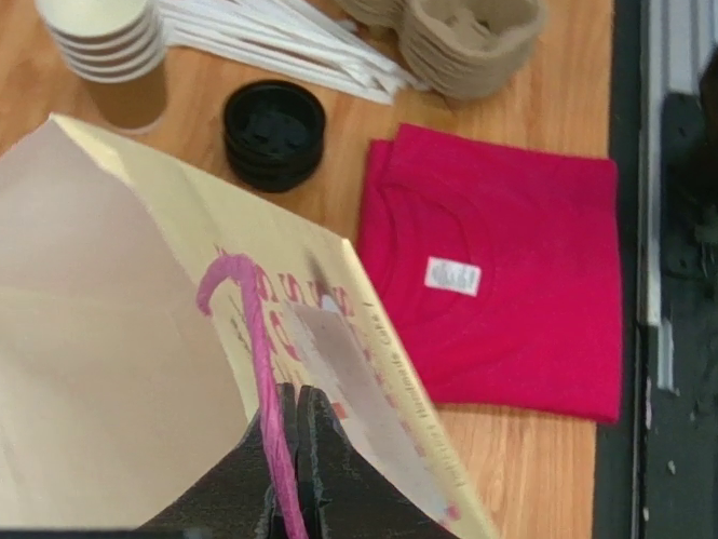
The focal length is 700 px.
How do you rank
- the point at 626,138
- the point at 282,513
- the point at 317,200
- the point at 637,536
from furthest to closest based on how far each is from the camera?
the point at 626,138
the point at 317,200
the point at 637,536
the point at 282,513

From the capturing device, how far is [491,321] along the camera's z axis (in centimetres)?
58.0

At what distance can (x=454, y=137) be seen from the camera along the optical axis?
0.66 metres

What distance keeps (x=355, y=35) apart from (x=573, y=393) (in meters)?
0.40

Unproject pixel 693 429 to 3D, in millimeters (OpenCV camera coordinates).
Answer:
(265, 128, 570)

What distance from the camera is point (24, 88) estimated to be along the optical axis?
2.189ft

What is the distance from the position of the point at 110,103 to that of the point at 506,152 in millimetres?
354

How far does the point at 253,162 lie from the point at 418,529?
1.767 ft

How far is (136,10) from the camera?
0.53 metres

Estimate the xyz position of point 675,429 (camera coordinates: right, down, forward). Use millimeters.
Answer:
(250, 128, 570)

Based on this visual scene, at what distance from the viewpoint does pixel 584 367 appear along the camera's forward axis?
0.57 metres

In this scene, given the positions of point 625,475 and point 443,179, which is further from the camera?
point 443,179

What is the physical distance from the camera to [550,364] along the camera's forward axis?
0.57 metres

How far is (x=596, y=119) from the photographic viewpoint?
70.5 centimetres

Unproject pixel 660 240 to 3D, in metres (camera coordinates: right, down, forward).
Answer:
(0.263, -0.024, 0.643)

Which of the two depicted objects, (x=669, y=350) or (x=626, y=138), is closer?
(x=669, y=350)

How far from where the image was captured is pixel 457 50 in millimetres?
610

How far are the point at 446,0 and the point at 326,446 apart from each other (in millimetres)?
618

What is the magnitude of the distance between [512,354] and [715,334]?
0.591ft

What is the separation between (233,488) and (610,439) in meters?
0.54

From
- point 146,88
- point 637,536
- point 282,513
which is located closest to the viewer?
point 282,513

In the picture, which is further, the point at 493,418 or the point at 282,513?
the point at 493,418

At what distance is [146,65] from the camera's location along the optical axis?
1.878ft
